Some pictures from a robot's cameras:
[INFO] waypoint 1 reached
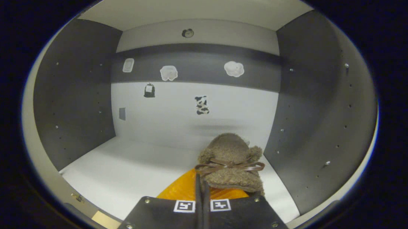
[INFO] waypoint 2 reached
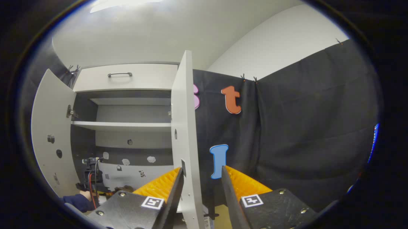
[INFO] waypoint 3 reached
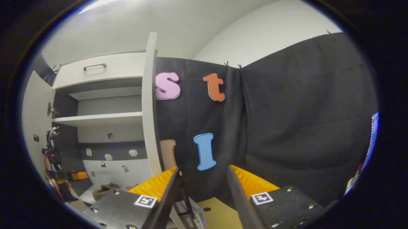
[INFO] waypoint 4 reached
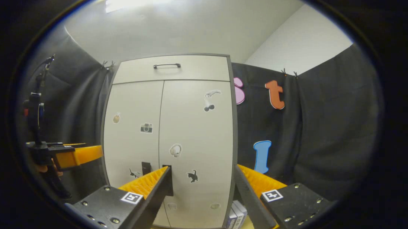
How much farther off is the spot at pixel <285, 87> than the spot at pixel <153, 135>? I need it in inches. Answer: 19.4 inches
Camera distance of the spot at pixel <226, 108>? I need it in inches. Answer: 15.9 inches
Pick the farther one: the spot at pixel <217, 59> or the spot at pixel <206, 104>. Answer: the spot at pixel <217, 59>
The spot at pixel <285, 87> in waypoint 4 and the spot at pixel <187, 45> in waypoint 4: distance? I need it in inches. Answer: 77.8 inches
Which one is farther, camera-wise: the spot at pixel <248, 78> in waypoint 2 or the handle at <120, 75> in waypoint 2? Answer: the spot at pixel <248, 78> in waypoint 2
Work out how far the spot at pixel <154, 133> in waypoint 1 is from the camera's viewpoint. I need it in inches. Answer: 11.8 inches
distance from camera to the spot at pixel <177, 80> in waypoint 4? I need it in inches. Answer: 16.6 inches
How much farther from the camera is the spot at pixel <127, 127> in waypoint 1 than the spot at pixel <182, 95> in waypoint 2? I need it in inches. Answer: 3.3 inches
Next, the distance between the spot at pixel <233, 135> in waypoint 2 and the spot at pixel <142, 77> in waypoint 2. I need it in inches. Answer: 28.6 inches
